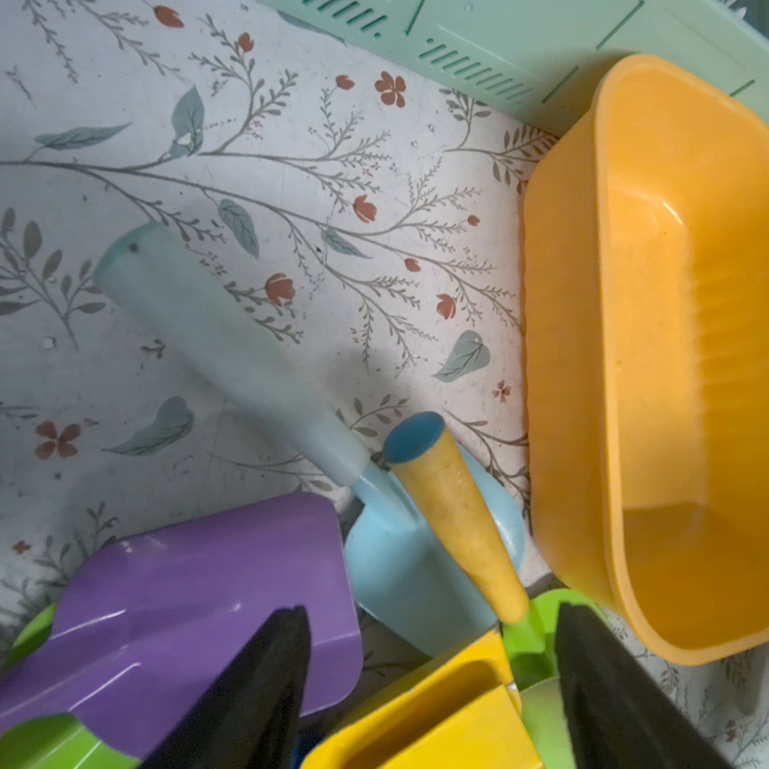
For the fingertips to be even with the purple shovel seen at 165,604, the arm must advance 1 inch.
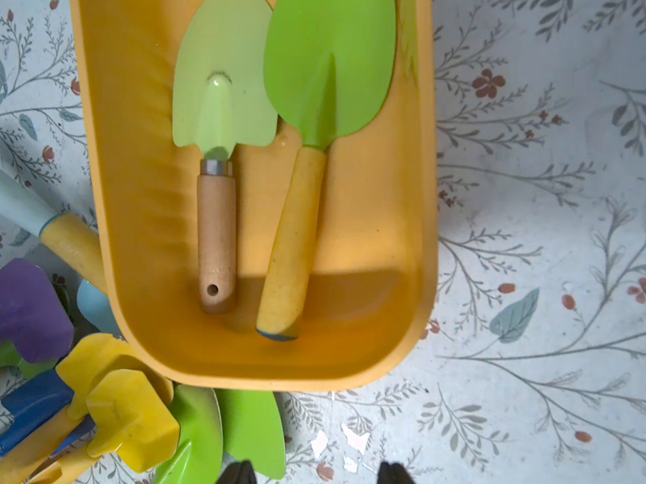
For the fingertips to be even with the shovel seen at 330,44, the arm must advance 6 inches.
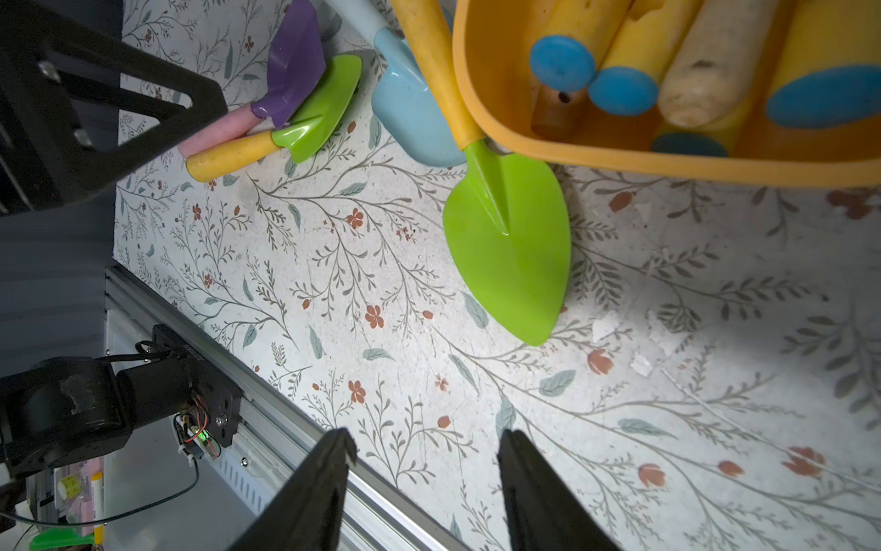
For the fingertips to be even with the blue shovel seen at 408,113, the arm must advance 7 inches.
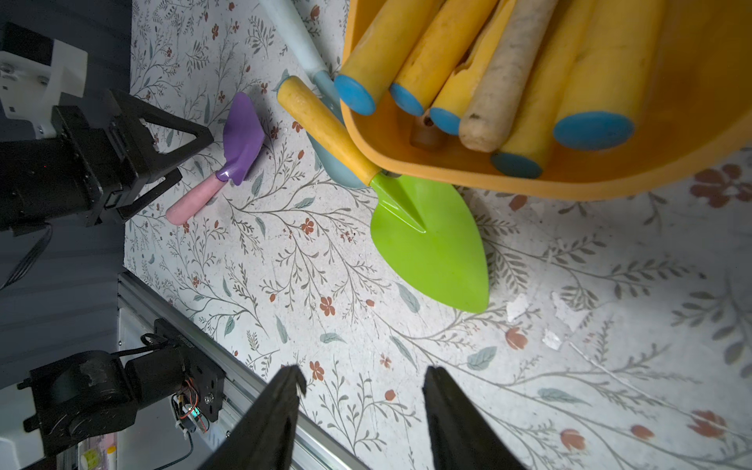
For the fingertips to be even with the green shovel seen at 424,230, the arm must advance 5 inches.
